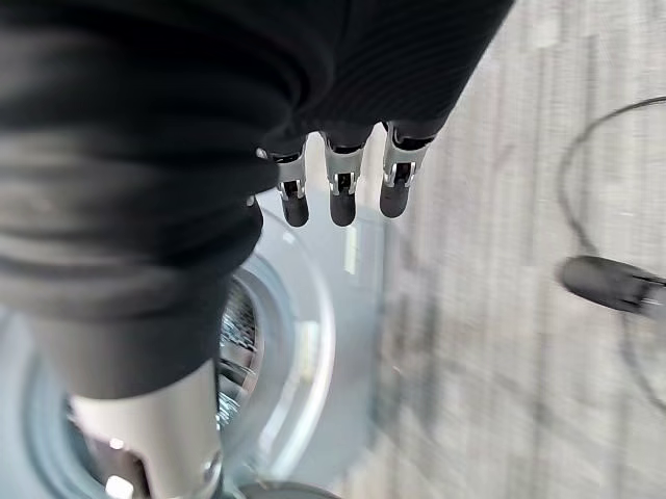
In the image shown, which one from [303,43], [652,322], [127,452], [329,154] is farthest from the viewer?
[652,322]

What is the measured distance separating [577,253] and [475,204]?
18.1 centimetres

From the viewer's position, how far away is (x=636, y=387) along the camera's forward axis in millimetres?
496

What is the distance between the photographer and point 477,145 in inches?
24.52

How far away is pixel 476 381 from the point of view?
631 millimetres

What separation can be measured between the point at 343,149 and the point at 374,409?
2.368ft

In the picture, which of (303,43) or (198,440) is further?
(198,440)

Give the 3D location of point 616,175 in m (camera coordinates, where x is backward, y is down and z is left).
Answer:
(-0.509, -0.138, -0.466)

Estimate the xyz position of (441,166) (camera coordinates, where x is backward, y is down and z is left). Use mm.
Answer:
(-658, -194, -250)

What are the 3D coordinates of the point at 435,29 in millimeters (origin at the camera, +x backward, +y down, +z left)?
(-68, -48, -24)

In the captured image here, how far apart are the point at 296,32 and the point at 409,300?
2.220ft

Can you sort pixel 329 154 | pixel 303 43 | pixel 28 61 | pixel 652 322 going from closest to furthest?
pixel 28 61
pixel 303 43
pixel 329 154
pixel 652 322

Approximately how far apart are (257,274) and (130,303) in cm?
49.2

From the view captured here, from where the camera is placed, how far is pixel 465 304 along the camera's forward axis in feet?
2.094

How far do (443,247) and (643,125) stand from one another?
34.0cm

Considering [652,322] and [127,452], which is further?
[652,322]

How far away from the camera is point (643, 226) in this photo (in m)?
0.491

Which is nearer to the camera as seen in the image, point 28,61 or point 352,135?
point 28,61

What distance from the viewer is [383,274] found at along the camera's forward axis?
72.0 centimetres

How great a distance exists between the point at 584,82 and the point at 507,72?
12.1 centimetres

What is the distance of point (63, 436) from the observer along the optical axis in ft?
1.182

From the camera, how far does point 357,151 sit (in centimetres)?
15.5

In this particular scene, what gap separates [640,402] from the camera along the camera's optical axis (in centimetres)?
49.2
